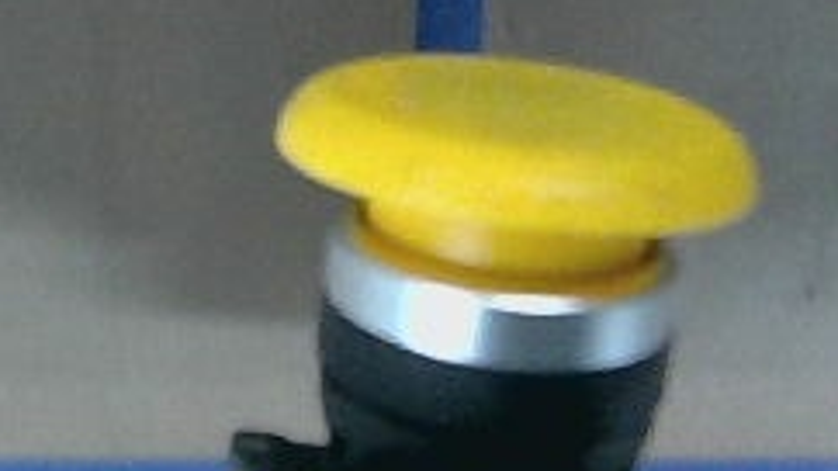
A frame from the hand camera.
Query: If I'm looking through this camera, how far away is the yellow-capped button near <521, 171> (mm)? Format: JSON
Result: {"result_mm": 126}
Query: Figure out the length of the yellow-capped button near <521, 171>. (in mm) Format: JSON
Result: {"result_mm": 42}
